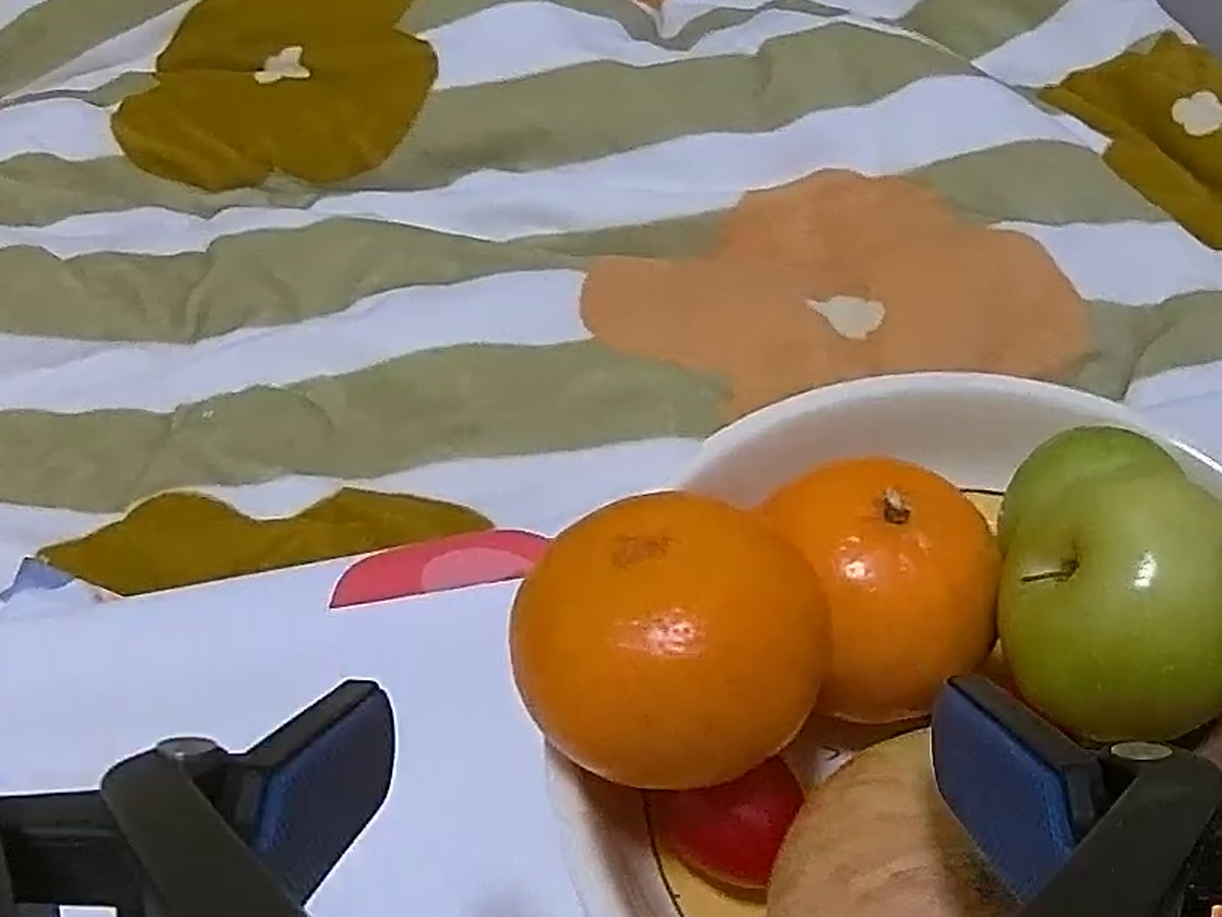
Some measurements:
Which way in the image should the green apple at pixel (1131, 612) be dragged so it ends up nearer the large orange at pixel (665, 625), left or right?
left
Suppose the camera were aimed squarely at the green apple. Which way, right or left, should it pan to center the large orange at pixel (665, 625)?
left
